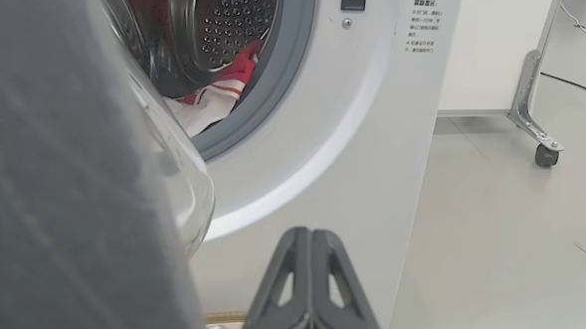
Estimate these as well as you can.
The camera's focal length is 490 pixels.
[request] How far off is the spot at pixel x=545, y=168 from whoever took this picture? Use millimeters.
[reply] 1113 mm
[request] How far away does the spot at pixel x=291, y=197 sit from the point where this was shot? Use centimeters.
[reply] 47.2 cm
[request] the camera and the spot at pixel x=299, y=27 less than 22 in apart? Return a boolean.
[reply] true
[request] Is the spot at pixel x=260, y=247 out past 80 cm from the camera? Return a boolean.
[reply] false
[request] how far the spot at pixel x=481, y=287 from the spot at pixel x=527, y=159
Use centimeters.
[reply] 51.1 cm
